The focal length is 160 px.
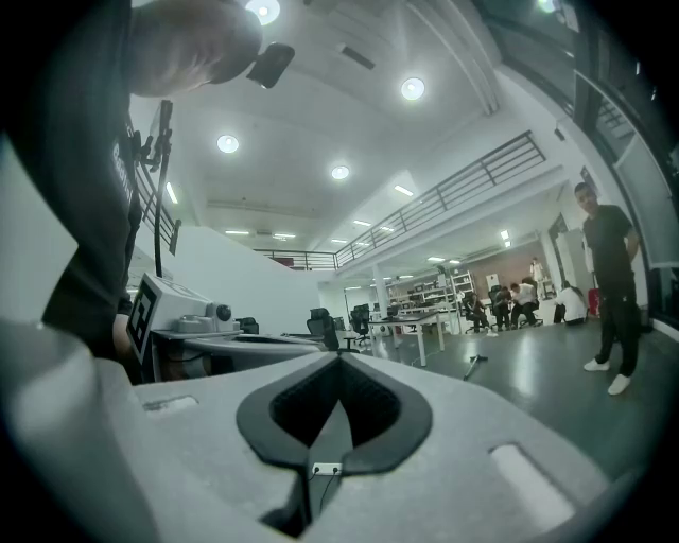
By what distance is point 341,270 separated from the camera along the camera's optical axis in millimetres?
6272

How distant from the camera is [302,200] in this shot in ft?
17.88

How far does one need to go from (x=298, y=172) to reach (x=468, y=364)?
576.4 cm

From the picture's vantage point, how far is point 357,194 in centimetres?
547.0

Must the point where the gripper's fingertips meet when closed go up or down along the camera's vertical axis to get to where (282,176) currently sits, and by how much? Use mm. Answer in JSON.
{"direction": "up", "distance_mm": 2905}

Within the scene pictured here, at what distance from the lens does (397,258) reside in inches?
185.75

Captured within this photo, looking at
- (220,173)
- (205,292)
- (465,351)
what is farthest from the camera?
(220,173)

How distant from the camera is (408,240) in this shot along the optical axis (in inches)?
157.13

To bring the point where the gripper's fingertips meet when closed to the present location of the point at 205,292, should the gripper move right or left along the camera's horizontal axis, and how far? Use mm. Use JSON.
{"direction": "left", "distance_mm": 2857}

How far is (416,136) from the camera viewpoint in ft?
10.53

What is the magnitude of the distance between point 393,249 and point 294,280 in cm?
293.7

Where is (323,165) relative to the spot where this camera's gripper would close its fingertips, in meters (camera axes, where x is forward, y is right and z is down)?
(3.990, -0.551, -3.094)

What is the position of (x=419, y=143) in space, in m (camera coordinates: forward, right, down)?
(3.421, 2.110, -3.495)

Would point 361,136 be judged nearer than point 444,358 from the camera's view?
No

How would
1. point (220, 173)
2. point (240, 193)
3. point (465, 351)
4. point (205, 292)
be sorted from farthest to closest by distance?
point (240, 193), point (220, 173), point (205, 292), point (465, 351)

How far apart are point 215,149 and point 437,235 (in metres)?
5.83

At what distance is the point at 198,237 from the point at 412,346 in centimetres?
540.6

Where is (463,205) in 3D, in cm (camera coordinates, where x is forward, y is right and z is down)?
(270.9, 250.4, -137.3)

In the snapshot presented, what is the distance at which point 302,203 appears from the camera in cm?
554.6

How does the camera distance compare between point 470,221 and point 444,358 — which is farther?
point 470,221

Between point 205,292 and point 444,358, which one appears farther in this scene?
point 205,292

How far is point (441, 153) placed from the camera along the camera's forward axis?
319.5 centimetres

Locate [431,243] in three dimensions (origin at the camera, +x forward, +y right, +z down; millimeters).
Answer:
(3775, 2291, -720)

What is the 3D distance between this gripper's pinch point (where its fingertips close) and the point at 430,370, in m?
2.55

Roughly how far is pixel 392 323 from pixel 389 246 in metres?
2.56

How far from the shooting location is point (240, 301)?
10.518ft

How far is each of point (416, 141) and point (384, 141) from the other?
35.34 inches
